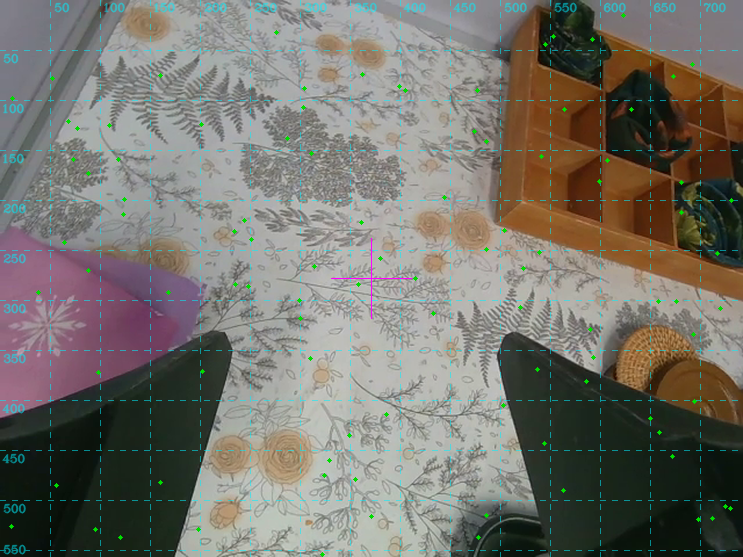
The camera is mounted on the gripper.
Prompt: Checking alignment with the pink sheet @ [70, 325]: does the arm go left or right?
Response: left

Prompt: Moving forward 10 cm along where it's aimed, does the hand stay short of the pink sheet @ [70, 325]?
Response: no

